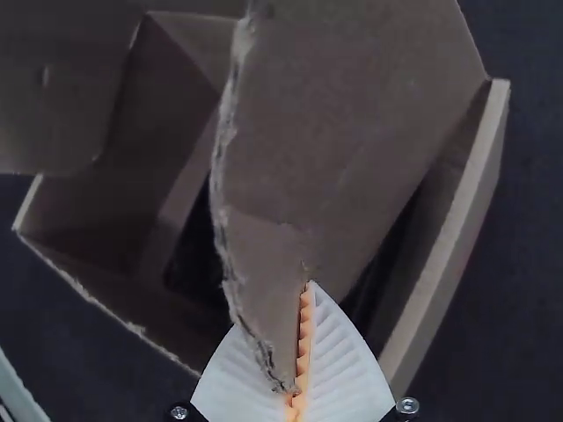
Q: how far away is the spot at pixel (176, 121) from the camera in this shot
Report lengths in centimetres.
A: Close to 26.2 centimetres.
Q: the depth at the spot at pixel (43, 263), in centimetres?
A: Close to 30.3 centimetres.
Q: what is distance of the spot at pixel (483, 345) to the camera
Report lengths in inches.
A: Approximately 7.7 inches.
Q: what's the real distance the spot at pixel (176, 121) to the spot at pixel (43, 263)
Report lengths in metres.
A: I'd say 0.147 metres.
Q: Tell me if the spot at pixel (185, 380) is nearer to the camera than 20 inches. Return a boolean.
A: true
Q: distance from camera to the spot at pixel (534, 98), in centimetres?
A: 22.5 centimetres from the camera.
